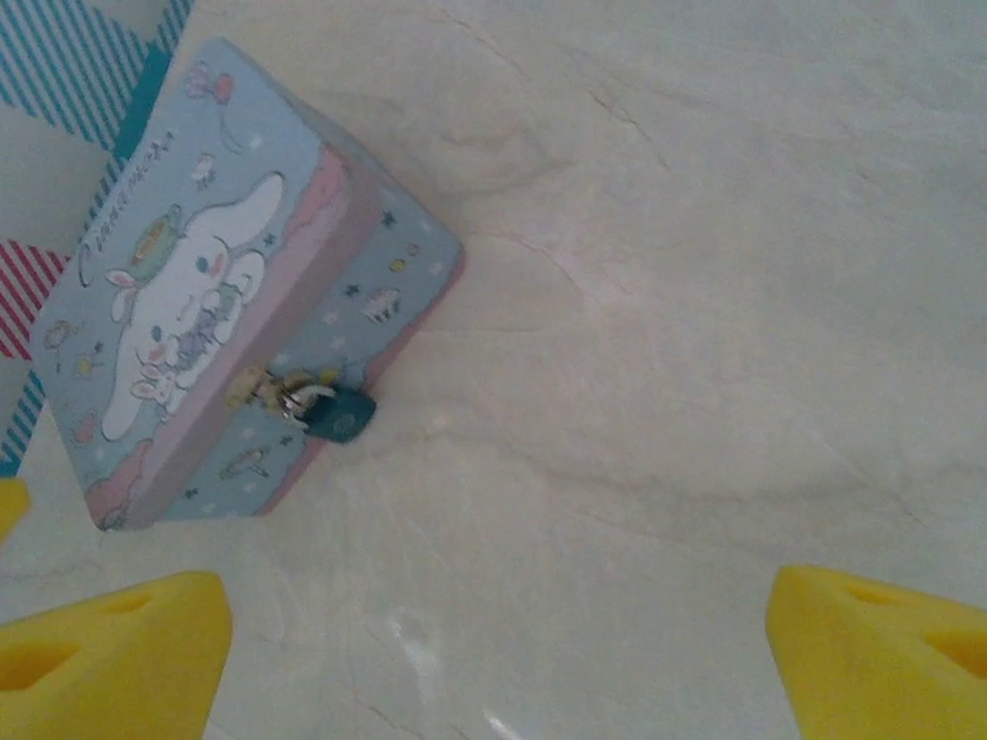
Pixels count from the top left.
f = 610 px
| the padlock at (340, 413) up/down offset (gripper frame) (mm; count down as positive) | 55 |
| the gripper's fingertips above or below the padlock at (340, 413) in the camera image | below |
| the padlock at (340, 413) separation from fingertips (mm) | 174 |
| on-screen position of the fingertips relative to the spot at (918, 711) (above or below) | above |
